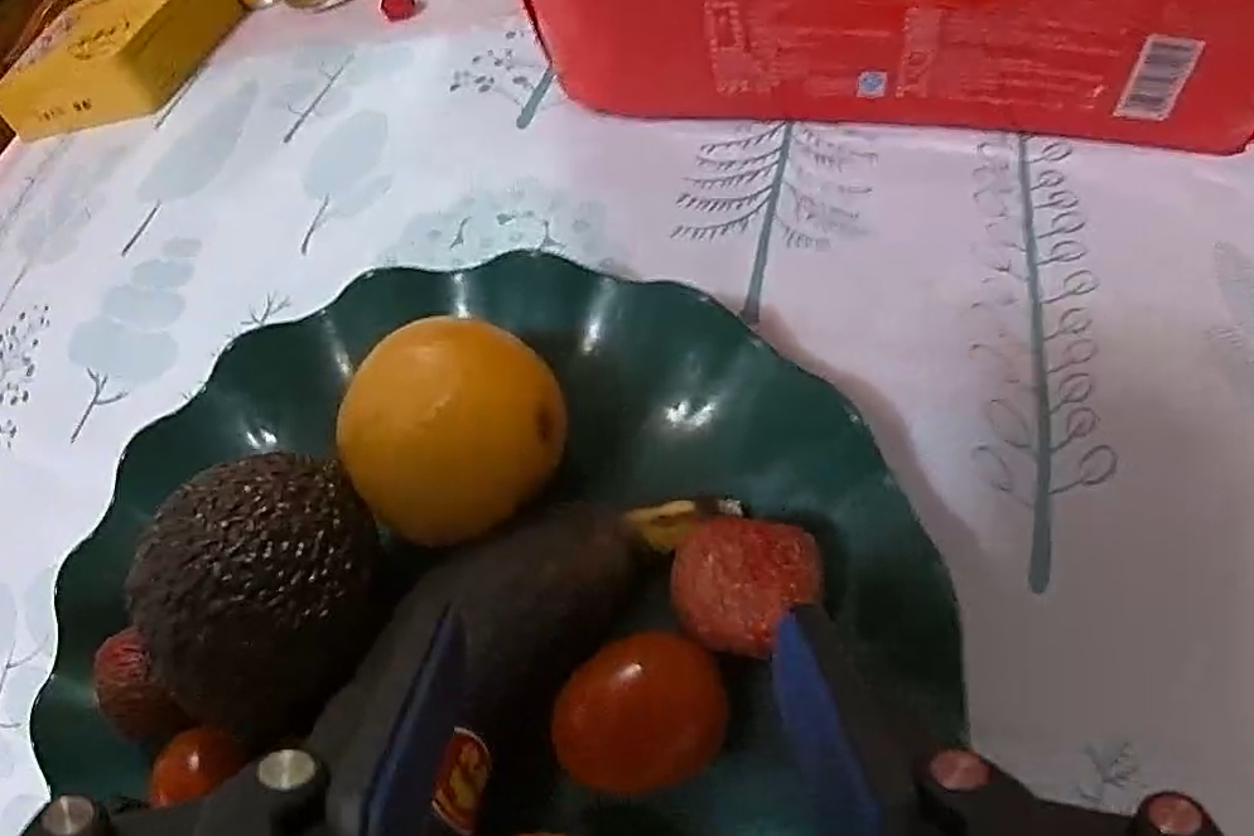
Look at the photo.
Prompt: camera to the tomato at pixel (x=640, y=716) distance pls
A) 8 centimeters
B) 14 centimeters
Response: B

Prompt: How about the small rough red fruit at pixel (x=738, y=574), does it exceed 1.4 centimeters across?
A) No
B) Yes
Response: B

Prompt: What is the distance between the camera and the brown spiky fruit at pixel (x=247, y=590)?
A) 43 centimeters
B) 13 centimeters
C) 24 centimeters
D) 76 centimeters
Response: B

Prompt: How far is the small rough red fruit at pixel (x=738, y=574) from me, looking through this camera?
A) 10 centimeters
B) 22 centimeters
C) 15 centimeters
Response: C

